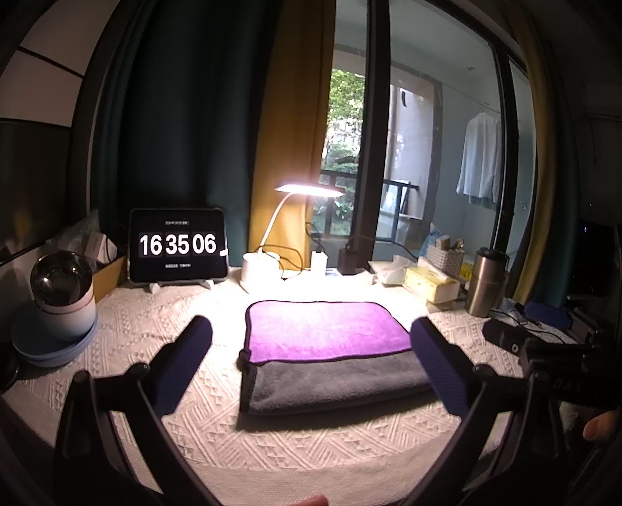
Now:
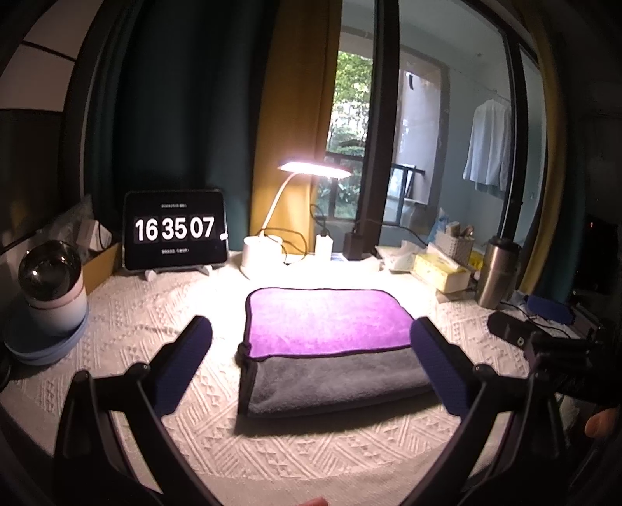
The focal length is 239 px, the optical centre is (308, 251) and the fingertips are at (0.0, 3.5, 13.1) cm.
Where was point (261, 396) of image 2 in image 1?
[261, 395]
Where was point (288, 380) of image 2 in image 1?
[286, 381]
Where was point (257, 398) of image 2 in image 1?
[258, 397]
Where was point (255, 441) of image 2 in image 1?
[256, 436]
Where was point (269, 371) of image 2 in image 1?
[269, 373]
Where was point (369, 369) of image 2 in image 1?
[361, 373]
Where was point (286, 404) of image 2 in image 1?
[284, 402]
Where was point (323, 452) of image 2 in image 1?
[318, 446]
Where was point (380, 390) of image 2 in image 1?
[371, 390]
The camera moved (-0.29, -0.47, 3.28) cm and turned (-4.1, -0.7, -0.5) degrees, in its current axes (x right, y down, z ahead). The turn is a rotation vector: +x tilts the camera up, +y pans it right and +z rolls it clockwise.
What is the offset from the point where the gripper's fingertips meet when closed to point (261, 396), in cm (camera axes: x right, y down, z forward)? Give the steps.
In image 1: (261, 395)
Lens distortion: large, but it has little effect on this depth
With the camera's turn undone = (261, 395) rotated by (4.1, 0.7, 0.5) degrees = (265, 372)
Shift in y = 372 - 396 = -24 px
Pixels from centre = 372 - 251 = 121 px
Depth = (focal length × move down - pixels from centre × move ahead) / shift = (239 × (-0.47) - 121 × 3.28) / (-24) = (-112.33 - 396.88) / (-24) = -509.21 / (-24) = 21.2 cm
Right of the camera ≈ -4.9 cm
Down from the camera ≈ 15.1 cm
Offset = (right, down, depth) - fingertips = (-4.9, 15.1, 21.2) - (0.0, 3.5, 13.1) = (-4.9, 11.6, 8.1) cm
Between the fingers? no
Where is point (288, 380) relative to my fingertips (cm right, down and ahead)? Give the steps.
In image 1: (286, 381)
Lens distortion: too large to triangulate
Depth ≈ 25.0 cm
Right of the camera ≈ -2.4 cm
Down from the camera ≈ 15.1 cm
Offset = (right, down, depth) - fingertips = (-2.4, 15.1, 25.0) - (0.0, 3.5, 13.1) = (-2.4, 11.6, 11.9) cm
Between the fingers? no
